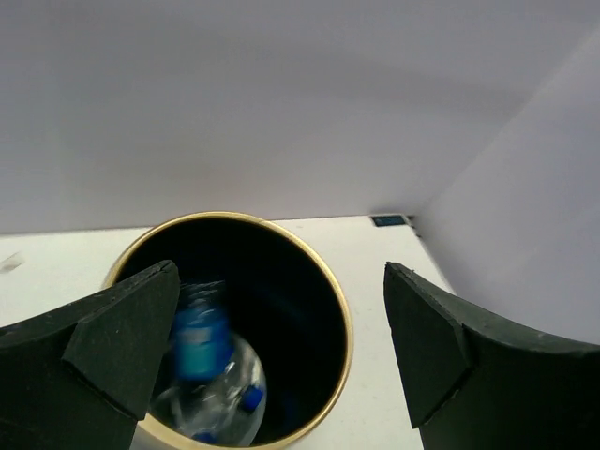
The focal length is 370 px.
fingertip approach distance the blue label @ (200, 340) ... 8.7 cm
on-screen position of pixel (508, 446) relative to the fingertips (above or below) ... below
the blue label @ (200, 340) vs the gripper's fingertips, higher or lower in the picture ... lower
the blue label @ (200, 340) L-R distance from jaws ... left by 10.3 cm
